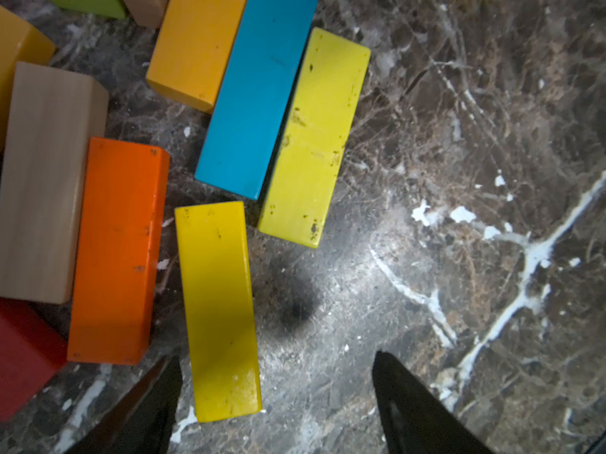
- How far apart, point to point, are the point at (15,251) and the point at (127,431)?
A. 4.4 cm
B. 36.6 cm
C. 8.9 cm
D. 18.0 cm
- C
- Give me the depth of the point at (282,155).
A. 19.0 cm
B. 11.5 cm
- B
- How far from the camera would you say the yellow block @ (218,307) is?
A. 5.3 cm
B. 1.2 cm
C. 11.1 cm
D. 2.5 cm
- C
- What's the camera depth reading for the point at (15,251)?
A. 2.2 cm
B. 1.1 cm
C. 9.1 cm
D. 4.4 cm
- C
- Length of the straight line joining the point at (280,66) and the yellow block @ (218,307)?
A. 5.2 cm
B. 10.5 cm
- B
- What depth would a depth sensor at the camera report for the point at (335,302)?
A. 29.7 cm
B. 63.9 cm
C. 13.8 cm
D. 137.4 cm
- C
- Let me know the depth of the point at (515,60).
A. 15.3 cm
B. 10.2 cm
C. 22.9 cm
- A
